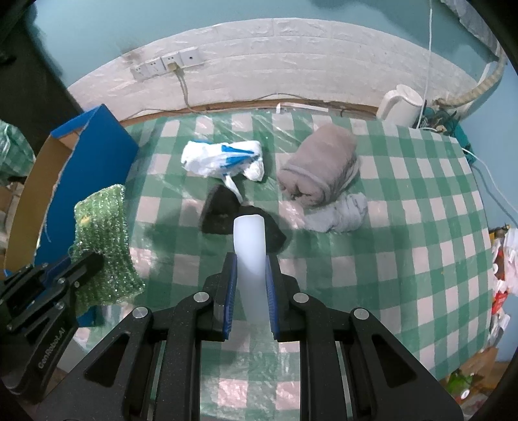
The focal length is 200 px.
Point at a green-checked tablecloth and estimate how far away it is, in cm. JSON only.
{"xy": [405, 259], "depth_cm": 19.3}
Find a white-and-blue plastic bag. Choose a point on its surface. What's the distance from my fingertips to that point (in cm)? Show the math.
Where the fingertips would meet: at (252, 265), depth: about 12.9 cm
White-and-blue plastic bag: at (223, 157), depth: about 21.1 cm
Ahead = object depth - fingertip depth = 21.1 - 12.9 = 8.2 cm
Right of the fingertips: about -3.0 cm
Down from the fingertips: about -9.3 cm
Total distance = sqrt(ahead^2 + right^2 + down^2) = sqrt(8.2^2 + (-3.0)^2 + (-9.3)^2) = 12.8 cm
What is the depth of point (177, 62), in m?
0.609
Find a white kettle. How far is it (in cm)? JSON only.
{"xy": [401, 105], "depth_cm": 47.9}
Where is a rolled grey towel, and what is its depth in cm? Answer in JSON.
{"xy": [319, 165], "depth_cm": 18.8}
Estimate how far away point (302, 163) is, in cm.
19.3
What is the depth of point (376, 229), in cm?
21.5
